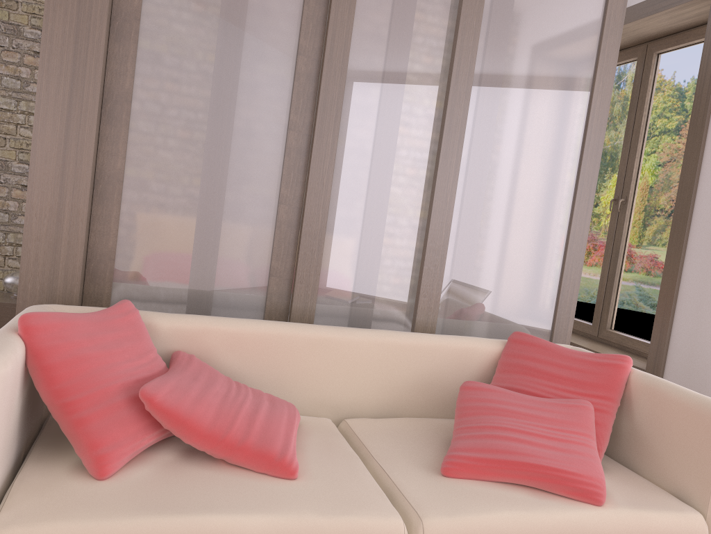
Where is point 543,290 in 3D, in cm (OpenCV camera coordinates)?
(87, 11, 284)

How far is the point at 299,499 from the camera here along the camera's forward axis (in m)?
1.59

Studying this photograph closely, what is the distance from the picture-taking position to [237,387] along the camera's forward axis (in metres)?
2.02

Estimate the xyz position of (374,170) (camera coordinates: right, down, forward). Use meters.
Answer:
(0.08, -0.40, 2.58)

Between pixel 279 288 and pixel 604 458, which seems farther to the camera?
pixel 279 288

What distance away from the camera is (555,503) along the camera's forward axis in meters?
1.77

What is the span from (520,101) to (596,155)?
457mm

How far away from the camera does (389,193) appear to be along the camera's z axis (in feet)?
8.58

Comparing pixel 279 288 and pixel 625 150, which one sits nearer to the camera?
pixel 279 288

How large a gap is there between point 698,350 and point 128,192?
10.2 feet

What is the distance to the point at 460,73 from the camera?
8.46ft

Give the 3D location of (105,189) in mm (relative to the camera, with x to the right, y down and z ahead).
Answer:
(-943, -292, 2320)

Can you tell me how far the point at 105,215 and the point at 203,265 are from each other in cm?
41

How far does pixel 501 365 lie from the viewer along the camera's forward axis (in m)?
2.45

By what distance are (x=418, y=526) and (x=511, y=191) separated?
1.60m

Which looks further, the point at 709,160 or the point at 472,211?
the point at 709,160

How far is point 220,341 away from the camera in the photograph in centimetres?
217

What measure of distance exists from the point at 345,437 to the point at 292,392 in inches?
10.0

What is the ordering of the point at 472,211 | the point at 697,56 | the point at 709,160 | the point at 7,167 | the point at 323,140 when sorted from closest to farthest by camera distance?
the point at 323,140
the point at 472,211
the point at 709,160
the point at 697,56
the point at 7,167

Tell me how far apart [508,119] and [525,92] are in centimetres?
14

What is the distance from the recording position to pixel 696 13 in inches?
156

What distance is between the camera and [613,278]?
183 inches

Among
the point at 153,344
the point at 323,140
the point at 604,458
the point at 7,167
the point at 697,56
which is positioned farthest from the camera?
the point at 7,167
